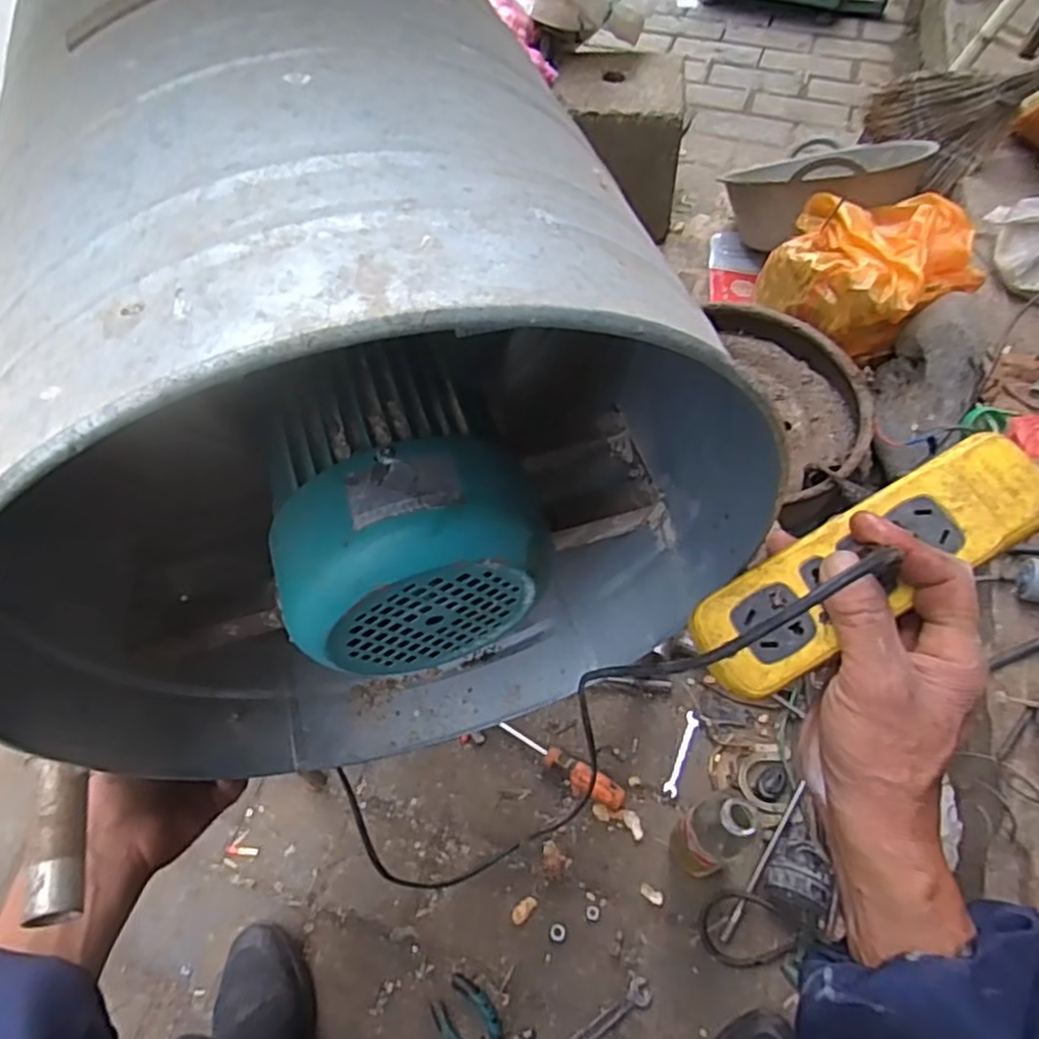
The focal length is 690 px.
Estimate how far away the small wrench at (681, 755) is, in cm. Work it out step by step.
Edges: (695, 713), (667, 800)
Physical span across the view: about 11.8 cm
Apparent span = sqrt((695 - 667)^2 + (800 - 713)^2) = 91 px
Depth = focal length * physical span / apparent span = 690 * 11.8 / 91 = 89.5 cm
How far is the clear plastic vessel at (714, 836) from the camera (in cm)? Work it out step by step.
Edges: (680, 867), (747, 802)
Physical span across the view: about 10.0 cm
Apparent span = sqrt((747 - 680)^2 + (867 - 802)^2) = 93 px
Depth = focal length * physical span / apparent span = 690 * 10.0 / 93 = 74.2 cm
